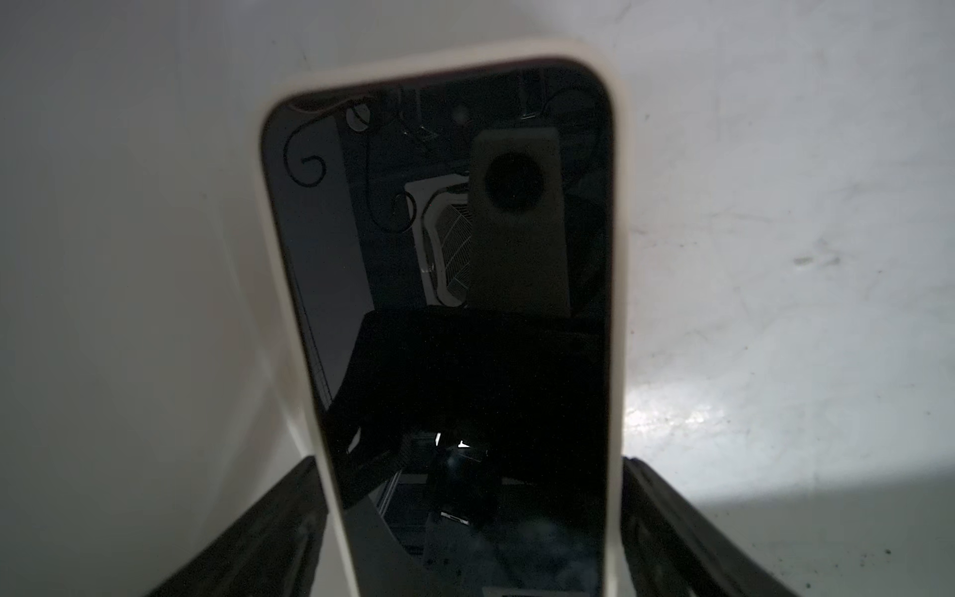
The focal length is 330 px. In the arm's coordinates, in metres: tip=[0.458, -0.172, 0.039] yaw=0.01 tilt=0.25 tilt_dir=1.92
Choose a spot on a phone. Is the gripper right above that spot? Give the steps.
Phone: pixel (452, 434)
Spot straight below the gripper: (475, 452)
Gap right in the image ~ -0.007 m
Gap up in the image ~ 0.005 m
Image right, in the arm's axes = (cos(yaw), sin(yaw)) = (cos(0.01), sin(0.01)) = (1.000, 0.010)
Image up, in the arm's axes = (-sin(yaw), cos(yaw)) = (-0.010, 1.000)
Move = gap right * image right + gap up * image up = -0.007 * (1.000, 0.010) + 0.005 * (-0.010, 1.000) = (-0.007, 0.005) m
Target = tip + move = (0.458, -0.172) + (-0.007, 0.005) = (0.451, -0.167) m
Distance to move = sqrt((-0.007)**2 + 0.005**2) = 0.009 m
Lined up (within 0.02 m)? 0.009 < 0.02, so yes
